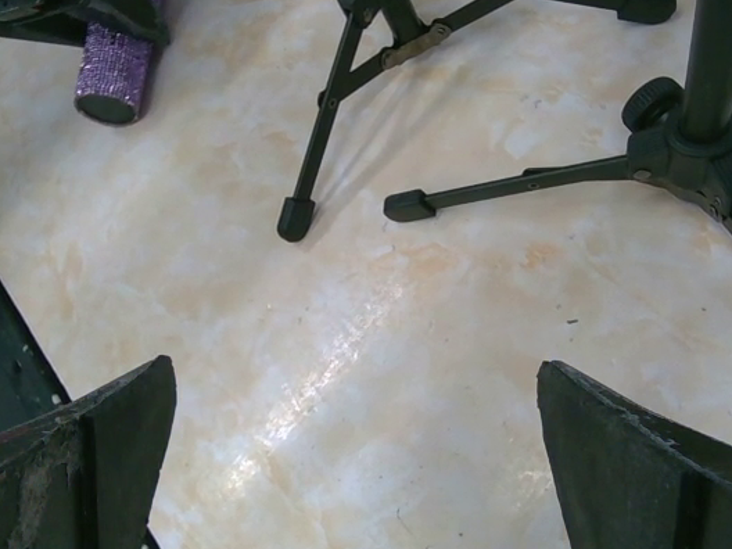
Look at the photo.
Determine if the end effector, advanced 130 millimetres along its pointing direction, would still be short of the glittery purple microphone at pixel (x=115, y=57).
Yes

Looking at this frame, how far are the fingertips from the tripod stand at pixel (x=684, y=158)?
133 millimetres

Quick one: is the glittery purple microphone at pixel (x=115, y=57) leftward of the tool tip?
Yes

